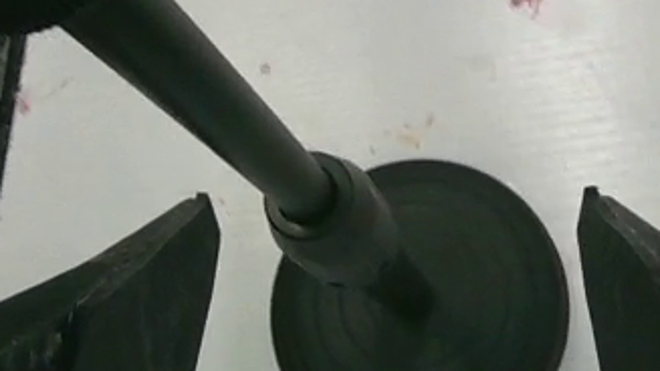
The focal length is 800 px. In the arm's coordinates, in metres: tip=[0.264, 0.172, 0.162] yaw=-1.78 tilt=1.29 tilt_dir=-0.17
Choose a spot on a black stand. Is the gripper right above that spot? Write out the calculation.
Black stand: pixel (420, 289)
Spot straight below the gripper: (469, 330)
Gap right in the image: about -0.016 m
Gap up in the image: about 0.013 m
Image right, in the arm's axes = (cos(yaw), sin(yaw)) = (cos(-1.78), sin(-1.78)) = (-0.208, -0.978)
Image up, in the arm's axes = (-sin(yaw), cos(yaw)) = (0.978, -0.208)
Move = gap right * image right + gap up * image up = -0.016 * (-0.208, -0.978) + 0.013 * (0.978, -0.208) = (0.016, 0.013) m
Target = tip + move = (0.264, 0.172) + (0.016, 0.013) = (0.280, 0.185) m
Distance to move = sqrt(0.016^2 + 0.013^2) = 0.021 m
Lined up (within 0.02 m)? 0.021 >= 0.02, so no
